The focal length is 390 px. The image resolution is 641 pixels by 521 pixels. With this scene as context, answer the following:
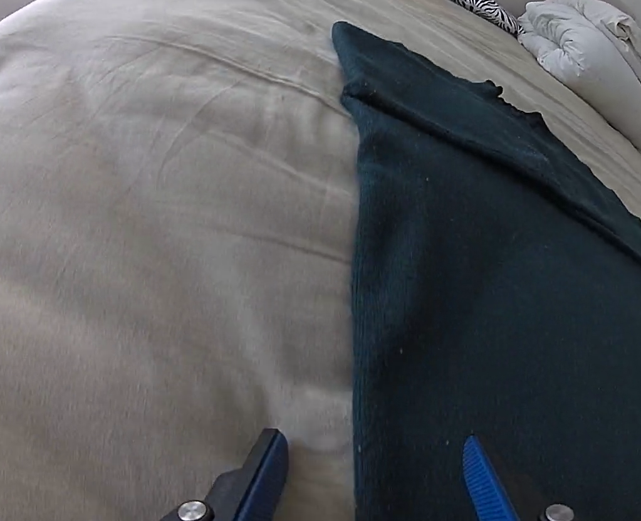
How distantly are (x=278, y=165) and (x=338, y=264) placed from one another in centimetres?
6.5

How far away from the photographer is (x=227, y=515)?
2.71 inches

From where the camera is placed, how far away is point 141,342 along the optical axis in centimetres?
11.9

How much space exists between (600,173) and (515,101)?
205mm

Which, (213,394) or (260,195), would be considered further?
(260,195)

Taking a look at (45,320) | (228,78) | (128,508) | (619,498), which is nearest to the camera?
(128,508)

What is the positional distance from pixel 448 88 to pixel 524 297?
24.1 cm

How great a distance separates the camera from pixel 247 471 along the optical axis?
8.6 centimetres

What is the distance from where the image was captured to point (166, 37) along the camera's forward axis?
0.833 feet

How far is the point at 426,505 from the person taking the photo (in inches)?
4.46

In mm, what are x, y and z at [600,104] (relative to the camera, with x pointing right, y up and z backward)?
(988, 651, -1078)

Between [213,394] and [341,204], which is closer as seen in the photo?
[213,394]

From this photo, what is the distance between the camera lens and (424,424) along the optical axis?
134 millimetres

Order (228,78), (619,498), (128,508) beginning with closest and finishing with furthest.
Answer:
(128,508)
(619,498)
(228,78)

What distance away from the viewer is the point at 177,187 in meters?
0.165

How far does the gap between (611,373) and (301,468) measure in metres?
0.226

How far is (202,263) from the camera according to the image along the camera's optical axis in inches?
5.77

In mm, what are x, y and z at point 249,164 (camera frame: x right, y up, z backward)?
(-36, 49, -190)

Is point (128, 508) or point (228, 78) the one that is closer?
point (128, 508)

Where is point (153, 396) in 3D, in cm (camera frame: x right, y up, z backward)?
(-5.5, -4.0, -10.9)

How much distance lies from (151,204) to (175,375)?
0.077 metres

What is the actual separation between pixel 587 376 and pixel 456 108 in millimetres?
251

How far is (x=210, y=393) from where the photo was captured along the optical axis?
0.384 feet
